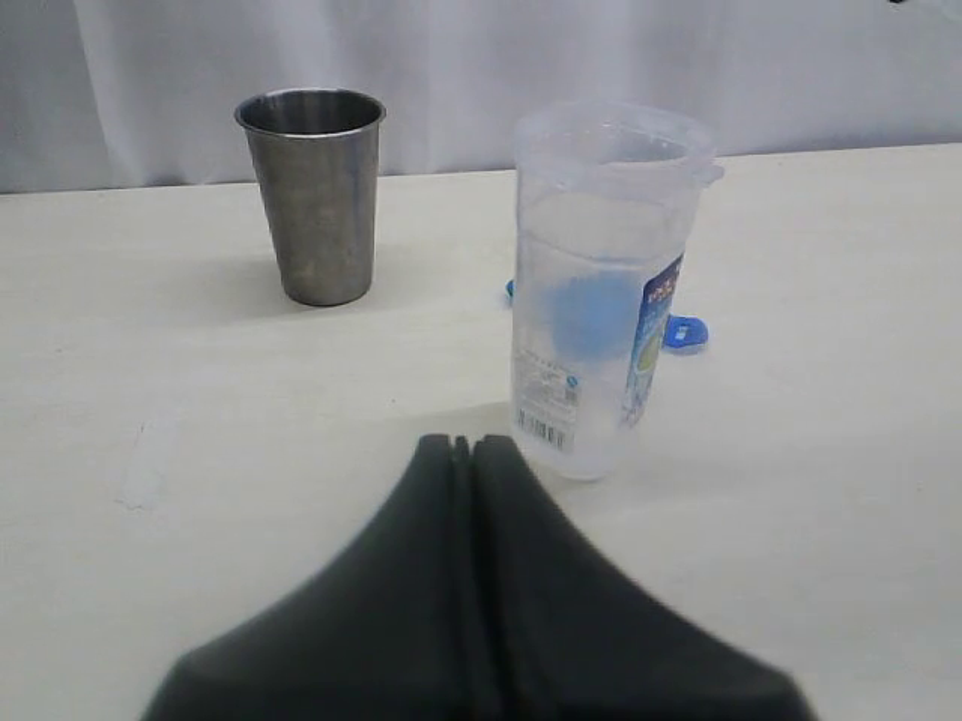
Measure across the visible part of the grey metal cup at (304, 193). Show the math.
Real span ≈ 13.9 cm
Opposite edges: (298, 301), (311, 90)
Apparent span = √((311 − 298)² + (301 − 90)²) = 211 px
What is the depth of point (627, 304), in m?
0.29
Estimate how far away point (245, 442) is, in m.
0.38
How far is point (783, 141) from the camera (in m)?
0.76
